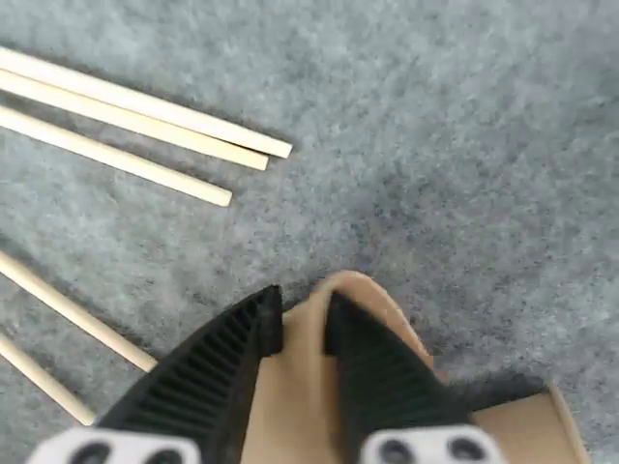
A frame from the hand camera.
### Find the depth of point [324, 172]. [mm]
142 mm.

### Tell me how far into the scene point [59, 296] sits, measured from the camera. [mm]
164 mm.

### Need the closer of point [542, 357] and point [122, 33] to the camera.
Point [122, 33].

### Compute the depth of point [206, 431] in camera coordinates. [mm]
81 mm.

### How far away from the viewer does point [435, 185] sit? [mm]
145 mm.

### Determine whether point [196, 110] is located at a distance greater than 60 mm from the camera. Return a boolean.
True

